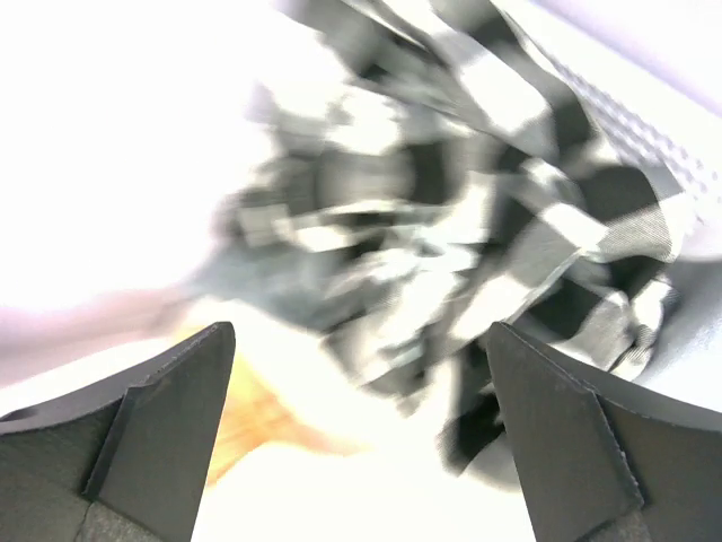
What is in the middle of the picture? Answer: Crumpled black-and-white checked cloth
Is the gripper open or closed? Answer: Open
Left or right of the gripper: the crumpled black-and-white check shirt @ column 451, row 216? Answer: Right.
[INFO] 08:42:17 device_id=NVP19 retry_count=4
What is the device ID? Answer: The device ID is NVP19.
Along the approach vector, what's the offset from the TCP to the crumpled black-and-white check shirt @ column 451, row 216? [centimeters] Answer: 10.8 cm.
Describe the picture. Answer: A gripper's two dark fingers reach in from the bottom edge toward a crumpled black-and-white checked cloth on a bright, overexposed pale surface, with an orange patch at the lower left.
